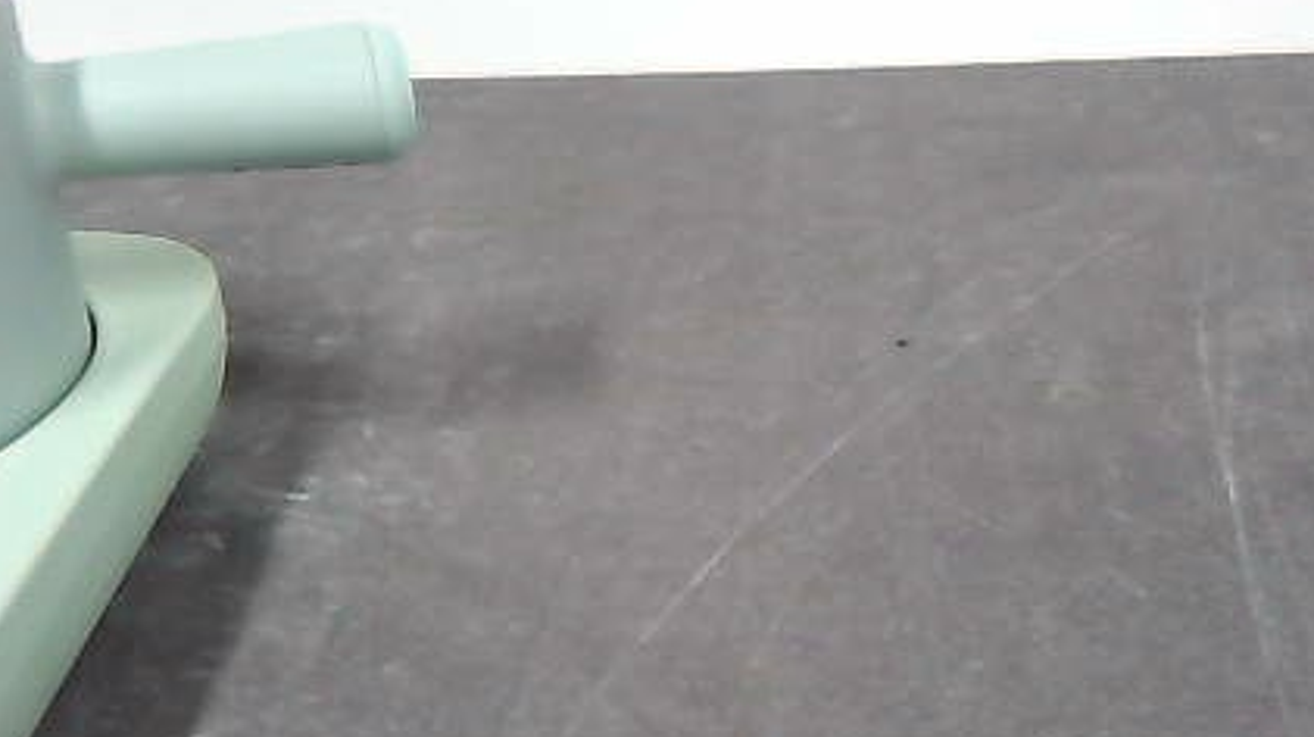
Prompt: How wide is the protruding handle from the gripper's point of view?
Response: 28 mm

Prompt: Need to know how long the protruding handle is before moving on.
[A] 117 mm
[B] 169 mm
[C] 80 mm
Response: [C] 80 mm

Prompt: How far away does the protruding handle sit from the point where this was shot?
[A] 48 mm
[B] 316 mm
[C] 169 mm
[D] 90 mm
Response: [B] 316 mm

